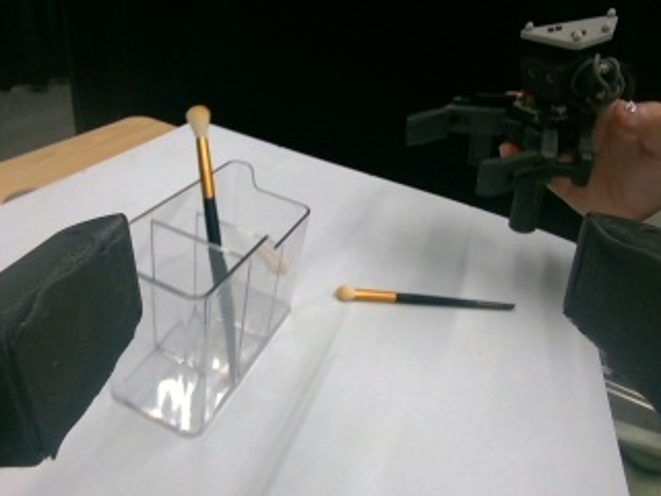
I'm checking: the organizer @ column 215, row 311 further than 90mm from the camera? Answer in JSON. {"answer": true}
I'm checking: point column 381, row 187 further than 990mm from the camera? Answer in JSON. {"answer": false}
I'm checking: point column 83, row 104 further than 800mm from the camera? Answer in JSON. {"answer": true}
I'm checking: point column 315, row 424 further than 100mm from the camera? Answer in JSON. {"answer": true}
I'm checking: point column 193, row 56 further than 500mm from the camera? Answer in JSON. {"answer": true}
